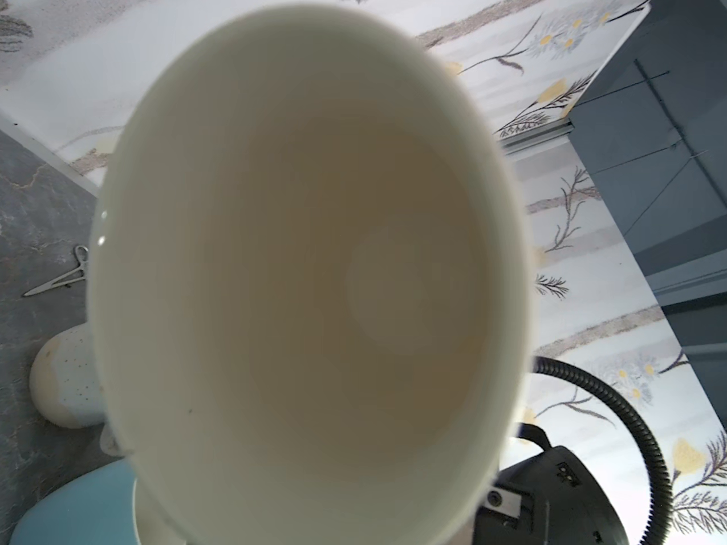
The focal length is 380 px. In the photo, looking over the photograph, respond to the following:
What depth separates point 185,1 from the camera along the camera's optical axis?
379 mm

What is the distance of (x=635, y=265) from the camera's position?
91.7 cm

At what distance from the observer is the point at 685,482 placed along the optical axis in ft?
2.695

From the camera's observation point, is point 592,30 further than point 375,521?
Yes

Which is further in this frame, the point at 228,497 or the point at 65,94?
the point at 65,94

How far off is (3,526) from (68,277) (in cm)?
23.3

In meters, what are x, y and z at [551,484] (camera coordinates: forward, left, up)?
(0.223, -0.100, -0.109)

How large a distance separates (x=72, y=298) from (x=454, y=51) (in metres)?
0.629

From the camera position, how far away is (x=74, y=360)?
0.968 feet

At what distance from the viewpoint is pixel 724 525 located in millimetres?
807

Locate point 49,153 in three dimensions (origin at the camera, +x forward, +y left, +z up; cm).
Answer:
(43.7, 39.9, 14.2)

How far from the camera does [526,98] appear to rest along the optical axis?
834 mm

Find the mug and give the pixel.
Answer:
(307,289)

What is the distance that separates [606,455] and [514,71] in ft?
2.365

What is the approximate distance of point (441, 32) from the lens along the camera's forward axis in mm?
576

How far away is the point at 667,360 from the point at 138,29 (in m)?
1.073

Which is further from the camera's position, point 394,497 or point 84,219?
point 84,219

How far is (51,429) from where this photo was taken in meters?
0.308
